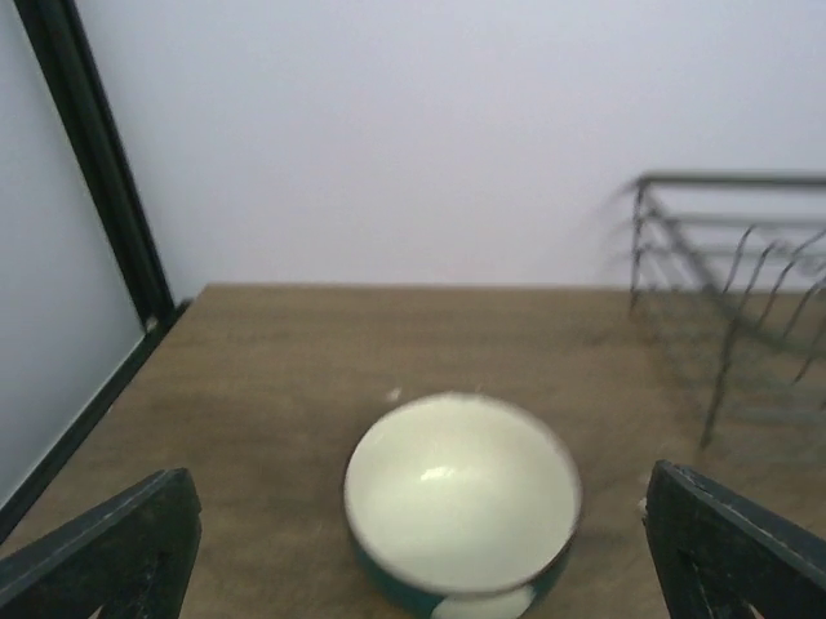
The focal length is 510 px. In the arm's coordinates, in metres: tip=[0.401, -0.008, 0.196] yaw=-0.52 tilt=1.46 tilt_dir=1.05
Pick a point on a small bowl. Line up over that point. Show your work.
Small bowl: at (462, 490)
Going straight down, the gripper lands: below the picture
Error right in the picture ≈ 0.024 m
Error up in the picture ≈ 0.130 m
Picture right, in the arm's axes = (cos(yaw), sin(yaw)) = (cos(-0.52), sin(-0.52)) = (0.868, -0.497)
Picture up, in the arm's axes = (-sin(yaw), cos(yaw)) = (0.497, 0.868)
Move = error right · picture right + error up · picture up = 0.024 · (0.868, -0.497) + 0.130 · (0.497, 0.868) = (0.085, 0.101) m
Goal = tip + move = (0.401, -0.008) + (0.085, 0.101) = (0.486, 0.093) m
Length of the move = √(0.085² + 0.101²) = 0.132 m
Lined up before moving (within 0.02 m)? 0.132 ≥ 0.02, so no
